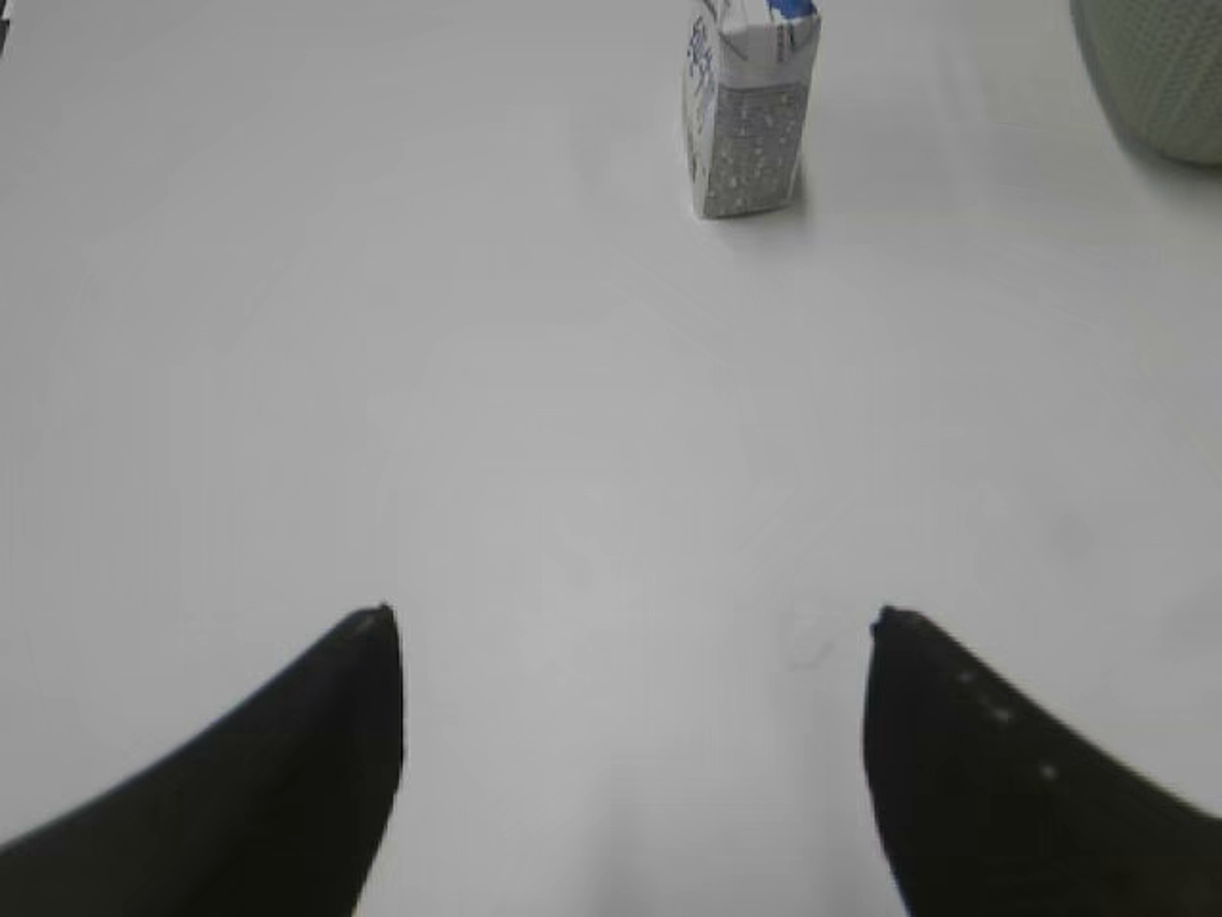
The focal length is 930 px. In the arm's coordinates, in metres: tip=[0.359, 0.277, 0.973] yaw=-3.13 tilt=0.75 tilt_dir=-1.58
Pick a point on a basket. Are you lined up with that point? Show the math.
Basket: pixel (1165, 77)
Where the gripper would land if it went straight down: (611, 769)
Gap right in the image ≈ 0.220 m
Gap up in the image ≈ 0.261 m
Image right, in the arm's axes = (cos(yaw), sin(yaw)) = (cos(-3.13), sin(-3.13)) = (-1.000, -0.012)
Image up, in the arm's axes = (-sin(yaw), cos(yaw)) = (0.012, -1.000)
Move = gap right · image right + gap up · image up = 0.220 · (-1.000, -0.012) + 0.261 · (0.012, -1.000) = (-0.217, -0.264) m
Target = tip + move = (0.359, 0.277) + (-0.217, -0.264) = (0.142, 0.013) m
Length of the move = √((-0.217)² + (-0.264)²) = 0.342 m
Lined up (within 0.02 m)? 0.342 ≥ 0.02, so no
